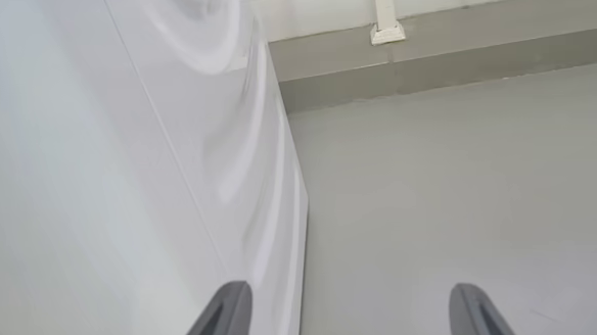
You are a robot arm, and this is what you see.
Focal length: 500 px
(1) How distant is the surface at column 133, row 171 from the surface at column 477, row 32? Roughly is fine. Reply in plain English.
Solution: 833 mm
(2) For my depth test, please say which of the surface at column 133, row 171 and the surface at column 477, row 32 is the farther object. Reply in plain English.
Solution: The surface at column 477, row 32 is further away.
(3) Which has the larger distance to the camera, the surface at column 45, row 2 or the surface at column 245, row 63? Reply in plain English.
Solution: The surface at column 245, row 63 is the more distant one.
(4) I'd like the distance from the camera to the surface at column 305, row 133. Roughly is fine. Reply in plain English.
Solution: Roughly 934 mm.
